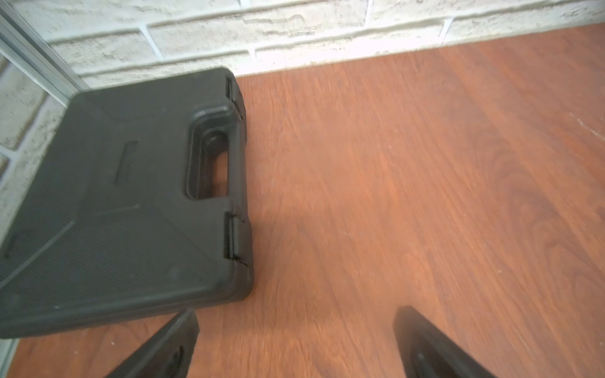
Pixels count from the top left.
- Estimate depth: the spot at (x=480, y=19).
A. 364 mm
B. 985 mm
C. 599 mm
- A
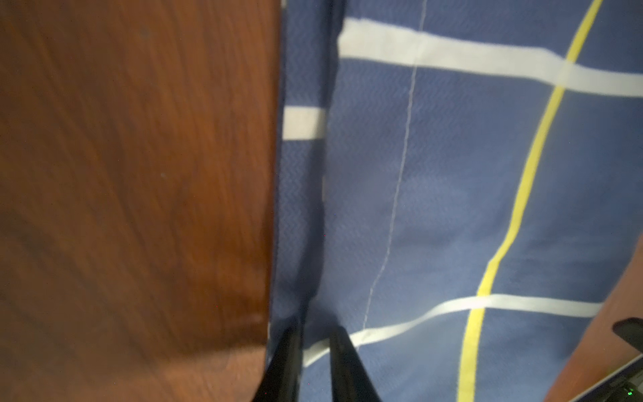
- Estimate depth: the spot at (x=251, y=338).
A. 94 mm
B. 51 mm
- A
